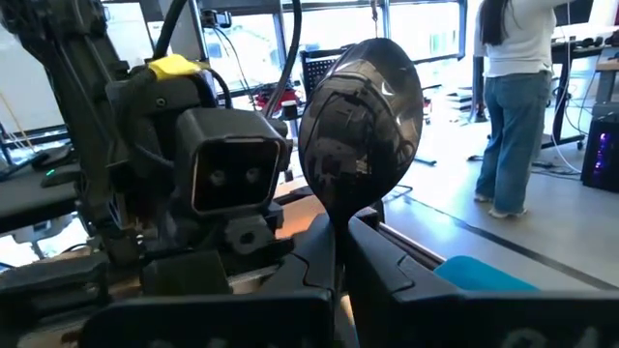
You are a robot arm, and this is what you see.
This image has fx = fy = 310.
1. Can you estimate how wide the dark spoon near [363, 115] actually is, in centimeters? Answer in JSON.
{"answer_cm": 4.7}
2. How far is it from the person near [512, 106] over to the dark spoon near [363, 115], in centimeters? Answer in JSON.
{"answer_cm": 201.4}
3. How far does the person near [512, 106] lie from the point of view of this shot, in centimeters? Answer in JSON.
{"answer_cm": 174.5}
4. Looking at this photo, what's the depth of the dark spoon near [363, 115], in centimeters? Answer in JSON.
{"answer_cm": 9.0}
